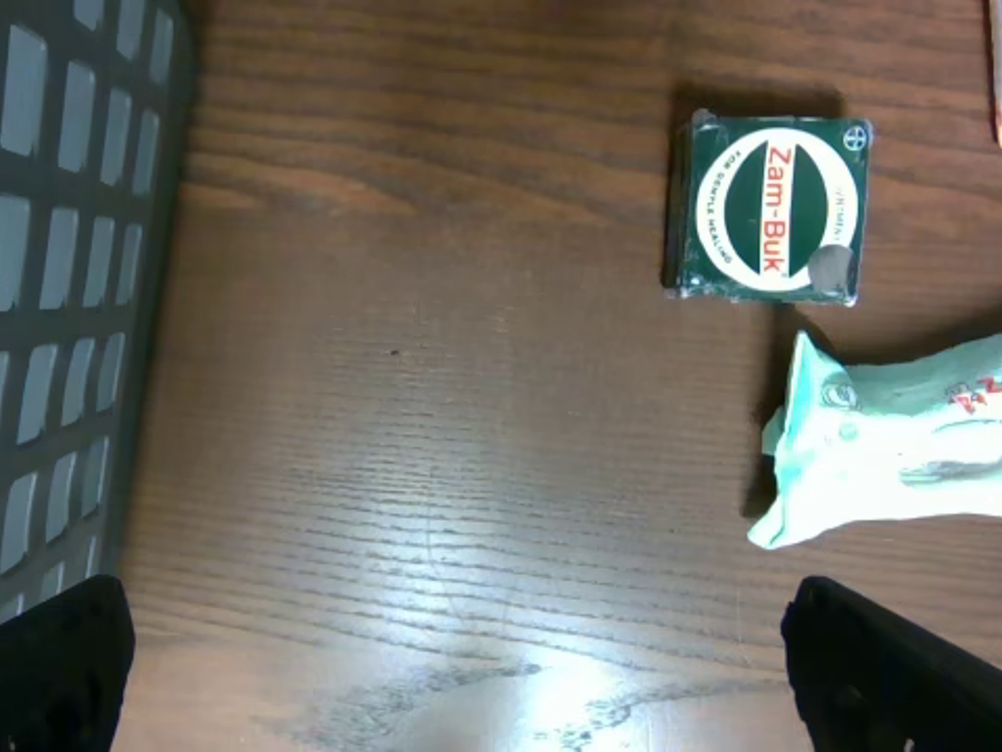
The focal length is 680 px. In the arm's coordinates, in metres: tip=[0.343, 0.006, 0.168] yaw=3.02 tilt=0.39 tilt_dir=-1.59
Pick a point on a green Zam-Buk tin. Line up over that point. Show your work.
Green Zam-Buk tin: pixel (769, 184)
Where the gripper would land: (467, 430)
Gap right in the image ~ 0.104 m
Gap up in the image ~ 0.091 m
Image right, in the arm's axes = (cos(yaw), sin(yaw)) = (cos(3.02), sin(3.02)) = (-0.993, 0.121)
Image up, in the arm's axes = (-sin(yaw), cos(yaw)) = (-0.121, -0.993)
Move = gap right * image right + gap up * image up = 0.104 * (-0.993, 0.121) + 0.091 * (-0.121, -0.993) = (-0.114, -0.078) m
Goal = tip + move = (0.343, 0.006) + (-0.114, -0.078) = (0.229, -0.072) m
Distance to move = sqrt((-0.114)**2 + (-0.078)**2) = 0.138 m
Lined up to begin with (within 0.02 m)? 0.138 >= 0.02, so no
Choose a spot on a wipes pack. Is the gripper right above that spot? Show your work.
Wipes pack: pixel (959, 431)
Where the gripper would land: (467, 430)
Gap right in the image ~ 0.165 m
Gap up in the image ~ 0.008 m
Image right, in the arm's axes = (cos(yaw), sin(yaw)) = (cos(3.02), sin(3.02)) = (-0.993, 0.121)
Image up, in the arm's axes = (-sin(yaw), cos(yaw)) = (-0.121, -0.993)
Move = gap right * image right + gap up * image up = 0.165 * (-0.993, 0.121) + 0.008 * (-0.121, -0.993) = (-0.165, 0.012) m
Goal = tip + move = (0.343, 0.006) + (-0.165, 0.012) = (0.178, 0.018) m
Distance to move = sqrt((-0.165)**2 + 0.012**2) = 0.165 m
Lined up (within 0.02 m)? 0.165 >= 0.02, so no
